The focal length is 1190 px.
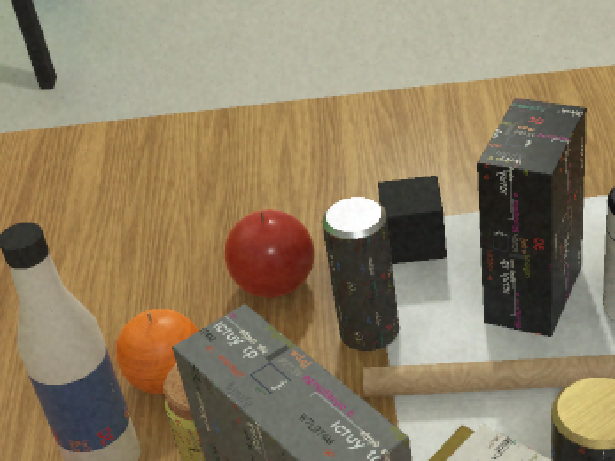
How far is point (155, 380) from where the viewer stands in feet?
3.259

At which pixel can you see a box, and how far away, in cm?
(532, 215), 94.6 cm

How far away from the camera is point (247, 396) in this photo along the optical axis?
732 mm

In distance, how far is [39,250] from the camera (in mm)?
839

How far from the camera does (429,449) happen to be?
0.938m

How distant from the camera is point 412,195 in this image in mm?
1110

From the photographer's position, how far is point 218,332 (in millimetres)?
782

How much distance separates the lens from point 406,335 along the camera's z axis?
3.430 ft

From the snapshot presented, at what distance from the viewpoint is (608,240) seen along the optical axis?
3.212 ft

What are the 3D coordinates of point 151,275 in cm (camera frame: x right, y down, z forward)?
(-14.8, 4.4, 116.0)

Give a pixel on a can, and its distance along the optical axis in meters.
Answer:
(362,273), 0.976 meters
